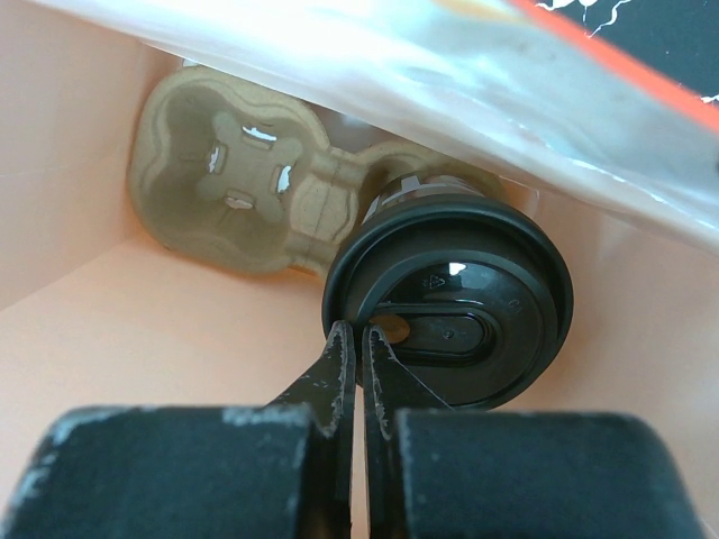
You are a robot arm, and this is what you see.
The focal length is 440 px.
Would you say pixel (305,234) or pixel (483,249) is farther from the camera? pixel (305,234)
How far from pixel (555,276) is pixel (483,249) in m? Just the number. 0.030
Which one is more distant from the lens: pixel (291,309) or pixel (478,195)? pixel (291,309)
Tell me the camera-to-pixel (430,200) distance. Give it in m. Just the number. 0.144
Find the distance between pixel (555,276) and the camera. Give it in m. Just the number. 0.147
